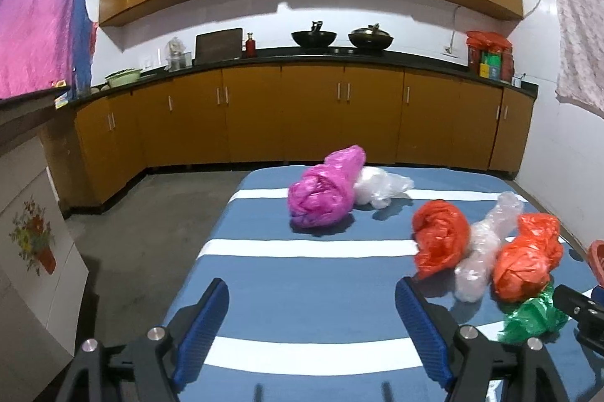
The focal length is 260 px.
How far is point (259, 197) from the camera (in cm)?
38.7
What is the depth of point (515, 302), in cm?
19.7
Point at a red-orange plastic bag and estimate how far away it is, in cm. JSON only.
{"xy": [440, 225], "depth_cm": 22.9}
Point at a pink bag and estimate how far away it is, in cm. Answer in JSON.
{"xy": [320, 199], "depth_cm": 29.2}
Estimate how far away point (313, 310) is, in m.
0.213
